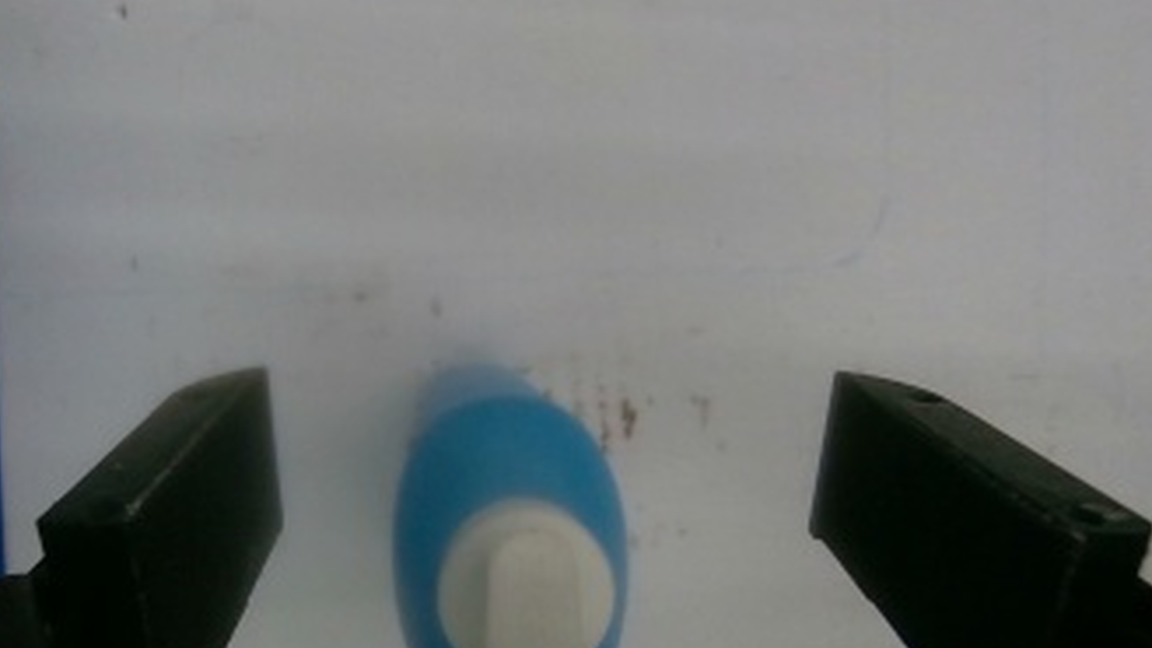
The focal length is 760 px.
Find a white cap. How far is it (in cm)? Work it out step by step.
Pixel: (526, 586)
Edge pixels: (439, 591), (614, 591)
Size in the image = 614 − 439 = 175 px
Physical size ≈ 3.2 cm
Depth = focal length × physical size ÷ size in the image = 760 × 3.2 ÷ 175 = 13.9 cm
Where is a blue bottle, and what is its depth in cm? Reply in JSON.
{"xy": [512, 537], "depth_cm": 13.2}
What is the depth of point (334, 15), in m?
0.311
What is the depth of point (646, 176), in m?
0.322
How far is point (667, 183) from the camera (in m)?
0.322
